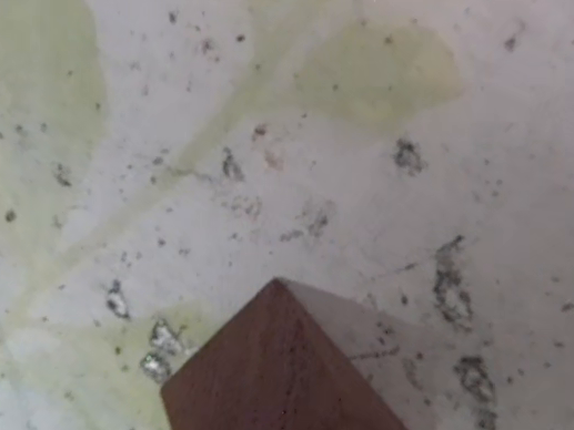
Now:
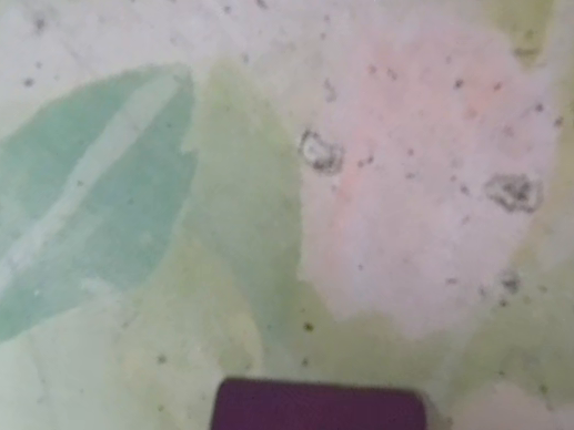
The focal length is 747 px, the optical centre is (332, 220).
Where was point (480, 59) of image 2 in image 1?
out of view
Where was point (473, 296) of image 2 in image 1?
out of view
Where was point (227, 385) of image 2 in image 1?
out of view
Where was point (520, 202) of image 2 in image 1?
out of view
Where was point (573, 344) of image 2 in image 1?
out of view
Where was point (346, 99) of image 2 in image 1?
out of view
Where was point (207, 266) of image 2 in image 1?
out of view
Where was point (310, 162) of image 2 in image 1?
out of view
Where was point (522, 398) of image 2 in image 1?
out of view
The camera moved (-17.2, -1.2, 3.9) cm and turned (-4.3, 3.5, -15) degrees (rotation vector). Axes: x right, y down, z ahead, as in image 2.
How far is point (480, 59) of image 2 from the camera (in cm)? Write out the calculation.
Same point in image 1: out of view, so can't triangulate
Depth by eye ≈ 9.6 cm
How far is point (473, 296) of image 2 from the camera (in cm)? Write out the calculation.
Same point in image 1: out of view, so can't triangulate
Depth by eye ≈ 10.0 cm
